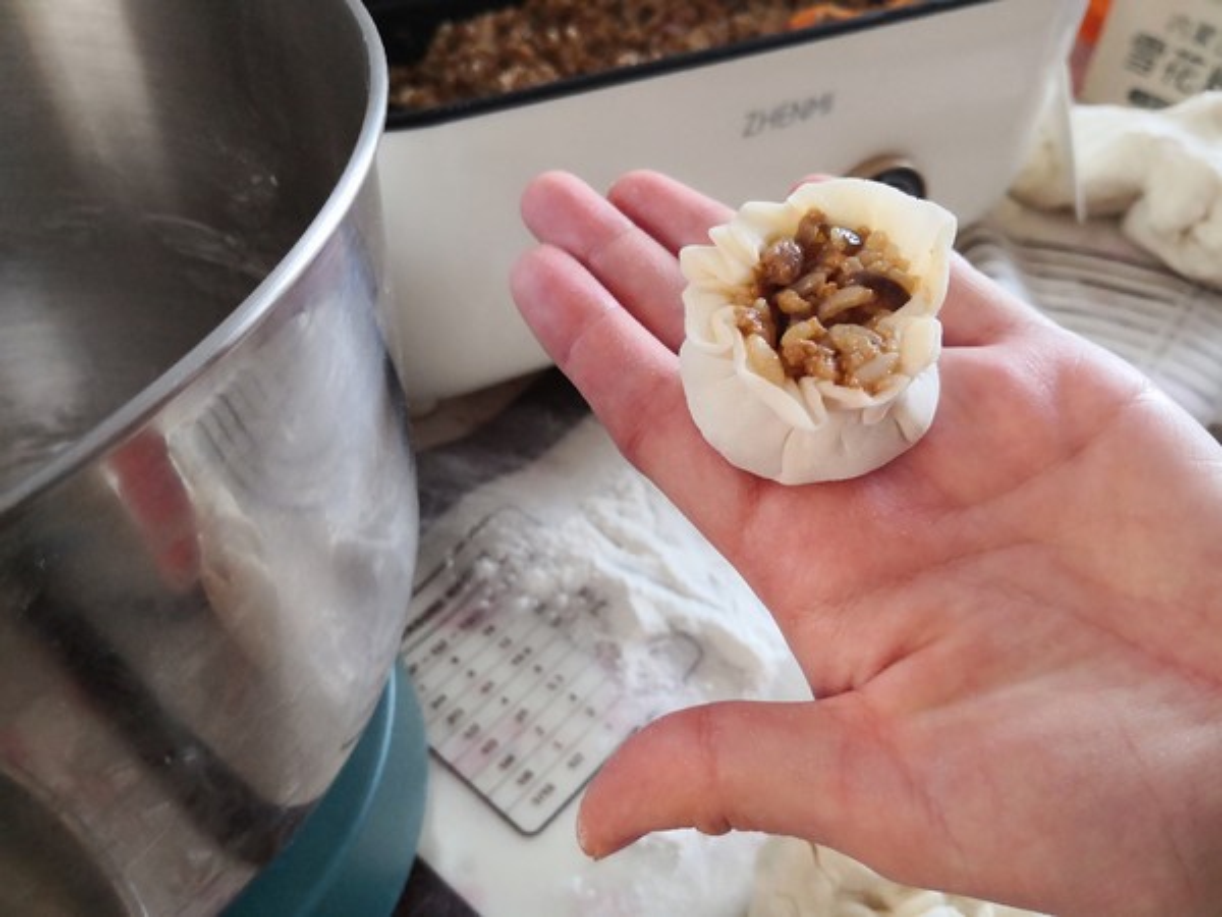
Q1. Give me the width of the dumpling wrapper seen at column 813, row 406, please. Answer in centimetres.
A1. about 4.7 centimetres

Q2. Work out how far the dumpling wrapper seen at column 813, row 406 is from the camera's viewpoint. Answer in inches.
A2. about 11.4 inches

